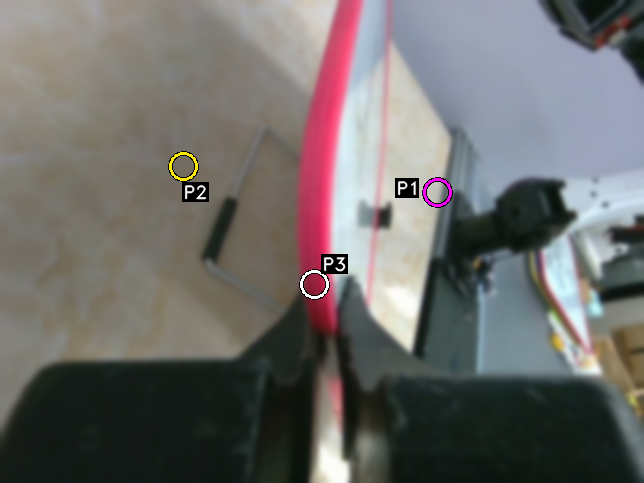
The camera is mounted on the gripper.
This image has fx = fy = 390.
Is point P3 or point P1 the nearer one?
Point P3 is closest.
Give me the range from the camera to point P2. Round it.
Estimated at 0.27 metres.
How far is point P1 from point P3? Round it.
~0.56 metres
